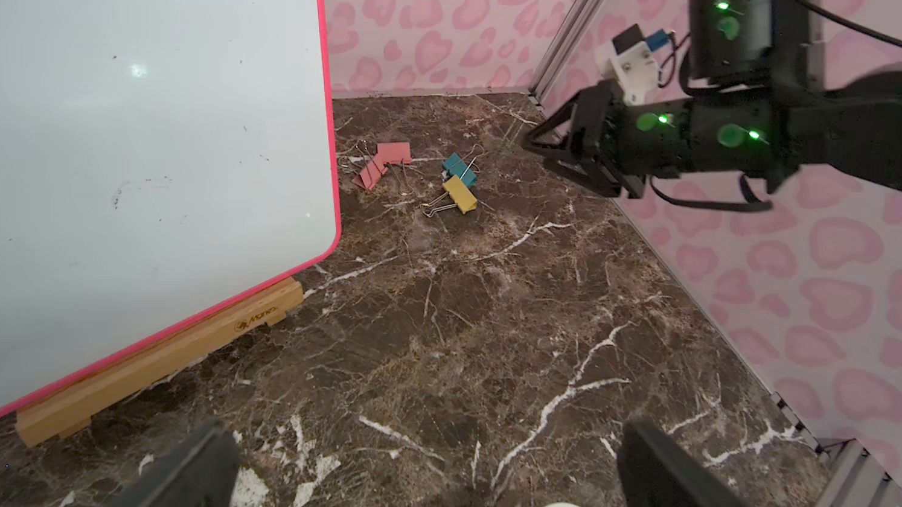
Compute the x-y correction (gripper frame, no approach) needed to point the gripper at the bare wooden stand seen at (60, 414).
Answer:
Aligning the claw with the bare wooden stand seen at (60, 414) in gripper coordinates takes 9.2 inches to the left and 5.4 inches down.
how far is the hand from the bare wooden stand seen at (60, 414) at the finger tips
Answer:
The bare wooden stand seen at (60, 414) is 11.5 inches away.
